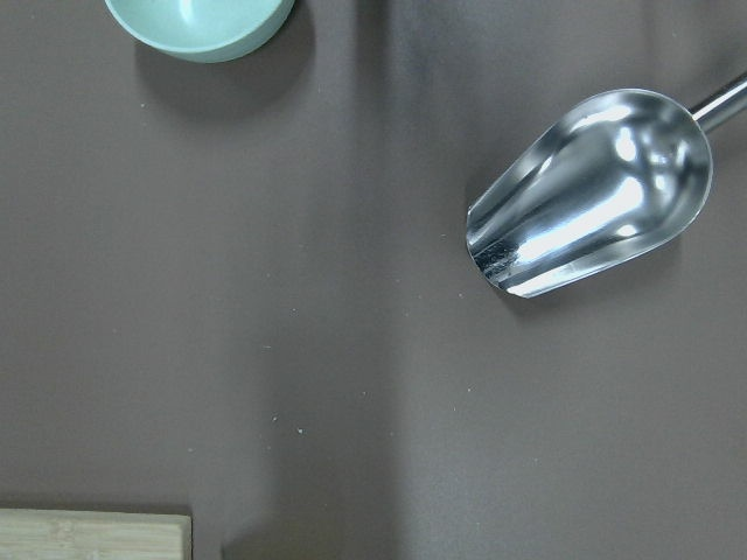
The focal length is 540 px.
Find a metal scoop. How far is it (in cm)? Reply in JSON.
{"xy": [613, 181], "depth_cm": 33.4}
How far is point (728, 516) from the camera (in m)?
0.342
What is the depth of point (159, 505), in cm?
37.8
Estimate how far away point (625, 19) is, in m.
0.369
